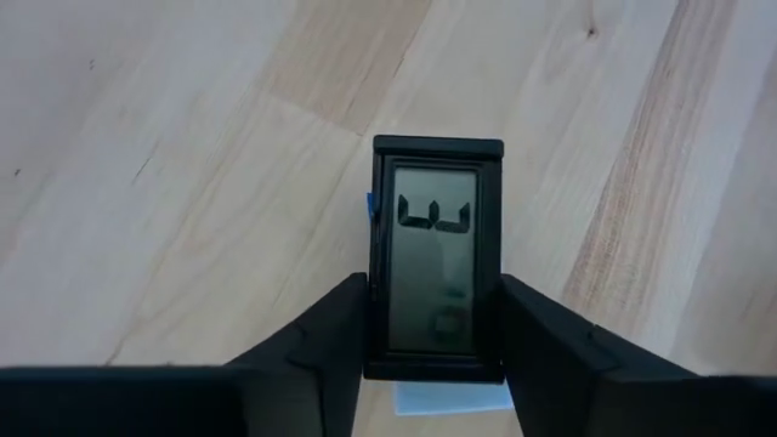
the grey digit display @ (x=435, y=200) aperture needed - 0.8 inches
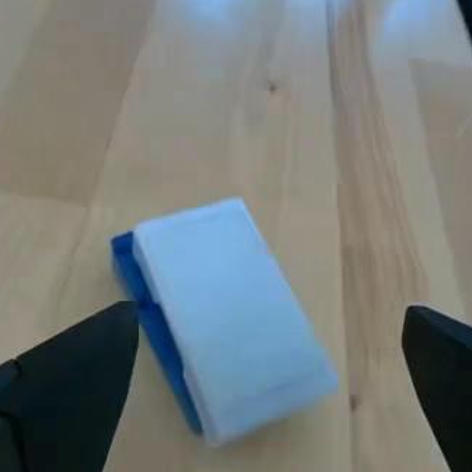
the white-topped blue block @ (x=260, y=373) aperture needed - 1.3 inches
